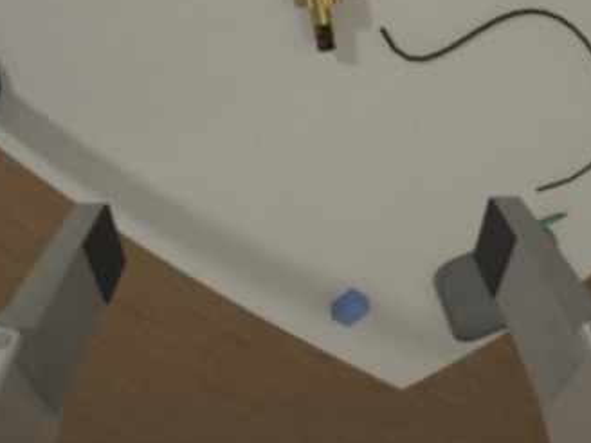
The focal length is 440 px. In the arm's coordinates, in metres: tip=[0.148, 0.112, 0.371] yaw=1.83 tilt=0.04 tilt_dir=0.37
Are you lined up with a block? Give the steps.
Block: at (350, 307)
Where the gripper would land: (293, 14)
Error right in the picture ≈ 0.062 m
Error up in the picture ≈ -0.337 m
Picture right, in the arm's axes = (cos(yaw), sin(yaw)) = (cos(1.83), sin(1.83)) = (-0.256, 0.967)
Picture up, in the arm's axes = (-sin(yaw), cos(yaw)) = (-0.967, -0.256)
Move = error right · picture right + error up · picture up = 0.062 · (-0.256, 0.967) + (-0.337) · (-0.967, -0.256) = (0.310, 0.146) m
Target = tip + move = (0.148, 0.112) + (0.310, 0.146) = (0.458, 0.258) m
Length of the move = √(0.310² + 0.146²) = 0.343 m
Lined up (within 0.02 m)? 0.343 ≥ 0.02, so no
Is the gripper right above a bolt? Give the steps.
Bolt: at (319, 8)
Where the gripper would land: (293, 14)
Error right in the picture ≈ 0.021 m
Error up in the picture ≈ 0.011 m
Picture right, in the arm's axes = (cos(yaw), sin(yaw)) = (cos(1.83), sin(1.83)) = (-0.256, 0.967)
Picture up, in the arm's axes = (-sin(yaw), cos(yaw)) = (-0.967, -0.256)
Move = error right · picture right + error up · picture up = 0.021 · (-0.256, 0.967) + 0.011 · (-0.967, -0.256) = (-0.016, 0.017) m
Target = tip + move = (0.148, 0.112) + (-0.016, 0.017) = (0.132, 0.129) m
Length of the move = √((-0.016)² + 0.017²) = 0.023 m
Lined up (within 0.02 m)? 0.023 ≥ 0.02, so no
